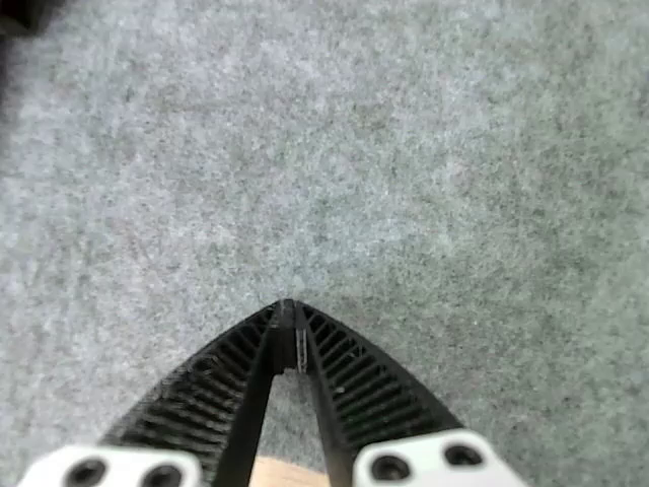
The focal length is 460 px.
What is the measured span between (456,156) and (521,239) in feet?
0.049

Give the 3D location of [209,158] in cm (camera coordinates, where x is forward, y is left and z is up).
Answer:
(7.2, 1.6, 1.2)

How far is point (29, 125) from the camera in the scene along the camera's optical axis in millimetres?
76

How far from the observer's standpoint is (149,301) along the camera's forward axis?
2.89 inches

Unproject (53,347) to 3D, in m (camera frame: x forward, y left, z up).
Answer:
(0.076, 0.042, -0.018)

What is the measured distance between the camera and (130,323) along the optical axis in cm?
7.4

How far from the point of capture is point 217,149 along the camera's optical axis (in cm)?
7.2

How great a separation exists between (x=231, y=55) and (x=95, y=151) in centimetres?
2.7

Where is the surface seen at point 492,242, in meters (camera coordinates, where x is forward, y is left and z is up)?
(0.065, -0.025, -0.001)

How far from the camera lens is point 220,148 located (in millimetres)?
72

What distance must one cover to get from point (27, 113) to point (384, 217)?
0.061 metres

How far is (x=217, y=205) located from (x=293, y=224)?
12 millimetres

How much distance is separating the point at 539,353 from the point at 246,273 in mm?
44

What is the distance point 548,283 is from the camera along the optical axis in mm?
64

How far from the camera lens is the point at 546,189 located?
0.064 metres

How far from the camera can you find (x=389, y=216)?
2.69 inches

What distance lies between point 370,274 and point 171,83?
0.141ft

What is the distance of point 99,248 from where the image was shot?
0.074 m
